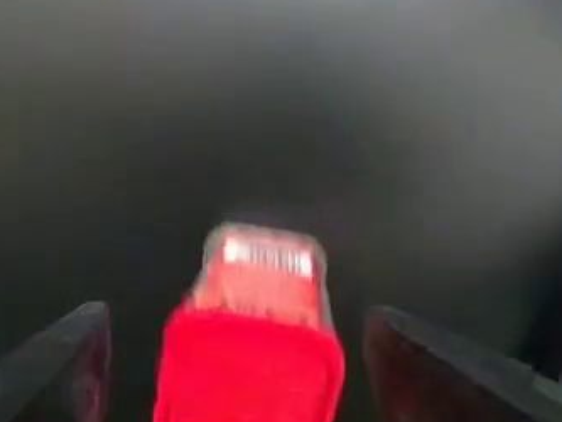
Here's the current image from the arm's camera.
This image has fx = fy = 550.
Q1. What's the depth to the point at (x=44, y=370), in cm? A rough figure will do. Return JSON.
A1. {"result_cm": 7}

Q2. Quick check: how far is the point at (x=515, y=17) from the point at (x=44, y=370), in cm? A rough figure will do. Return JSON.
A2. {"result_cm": 19}

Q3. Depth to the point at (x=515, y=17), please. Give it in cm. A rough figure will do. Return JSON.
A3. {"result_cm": 20}

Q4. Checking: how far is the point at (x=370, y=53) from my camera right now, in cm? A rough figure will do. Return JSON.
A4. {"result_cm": 20}

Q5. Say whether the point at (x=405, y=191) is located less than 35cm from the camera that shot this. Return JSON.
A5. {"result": true}

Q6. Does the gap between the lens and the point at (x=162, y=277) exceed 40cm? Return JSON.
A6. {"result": false}

